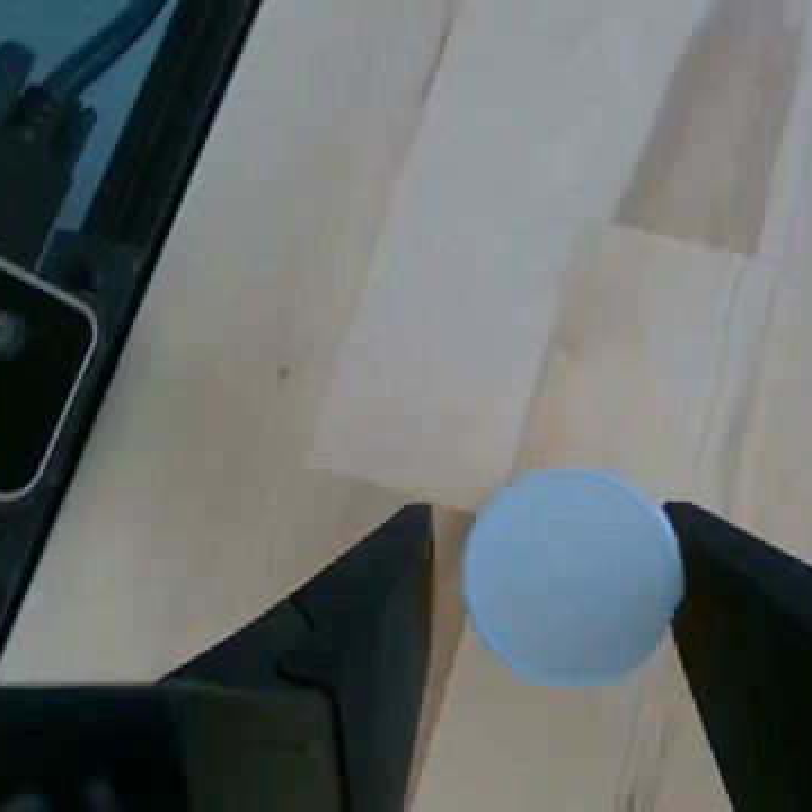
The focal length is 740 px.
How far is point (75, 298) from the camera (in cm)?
15.0
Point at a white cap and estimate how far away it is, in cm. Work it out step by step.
Position in the image: (571, 571)
Opposite edges: (463, 577), (682, 577)
Span in pixels = 682 - 463 = 219 px
Real span: about 2.7 cm
Depth = focal length * real span / span in pixels = 740 * 2.7 / 219 = 9.1 cm
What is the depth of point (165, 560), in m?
0.16
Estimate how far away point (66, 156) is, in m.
0.16
